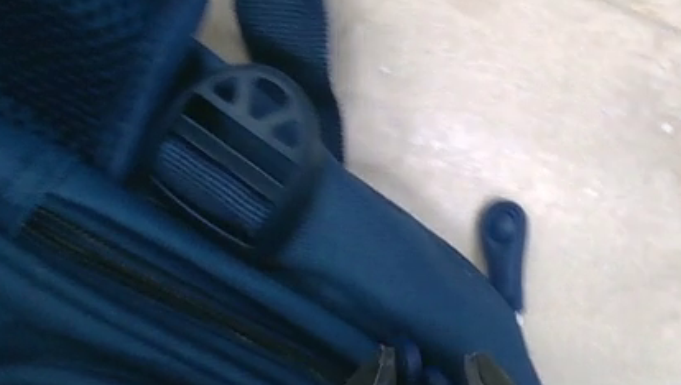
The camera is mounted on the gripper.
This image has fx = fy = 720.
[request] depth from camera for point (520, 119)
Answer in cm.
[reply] 19.4cm.
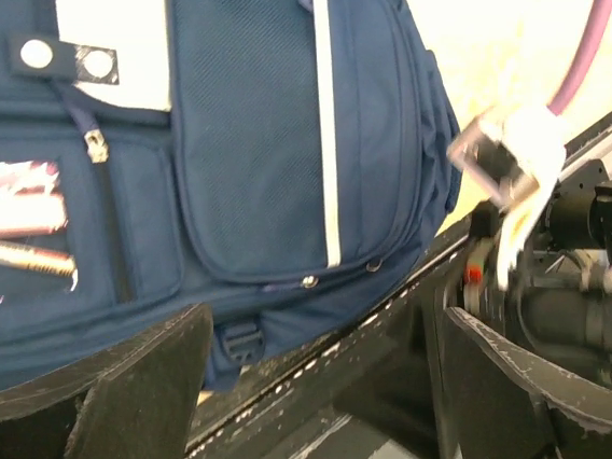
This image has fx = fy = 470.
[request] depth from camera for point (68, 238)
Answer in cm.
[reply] 29.6cm.
